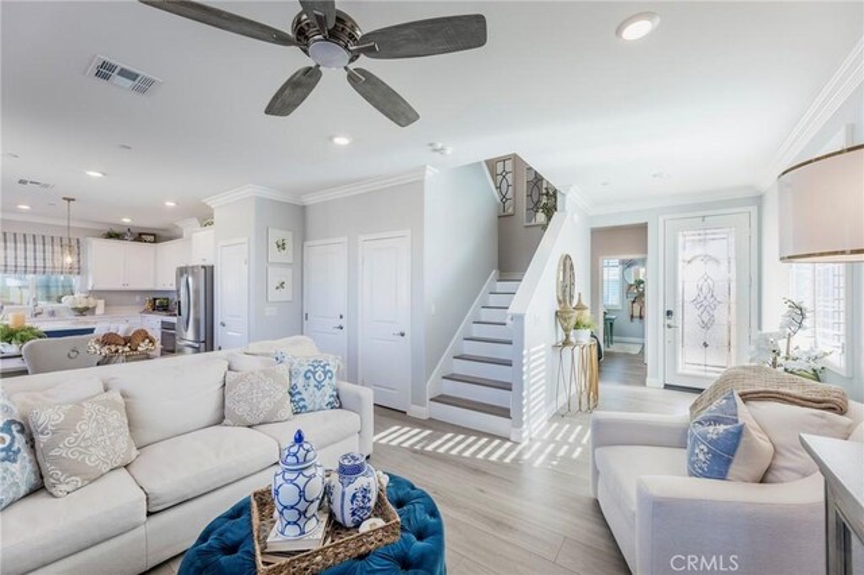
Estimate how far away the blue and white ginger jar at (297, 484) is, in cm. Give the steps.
Edges: (298, 429), (297, 538)
Physical size ≈ 38.1 cm
Apparent size = √((298 − 297)² + (538 − 429)²) = 109 px
Focal length ≈ 370 px
Distance from the camera = focal length × physical size ÷ apparent size = 370 × 38.1 ÷ 109 = 129.3 cm
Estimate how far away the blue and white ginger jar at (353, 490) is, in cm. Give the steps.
Edges: (353, 452), (353, 528)
Physical size ≈ 27.9 cm
Apparent size = 528 − 452 = 76 px
Distance from the camera = focal length × physical size ÷ apparent size = 370 × 27.9 ÷ 76 = 135.8 cm
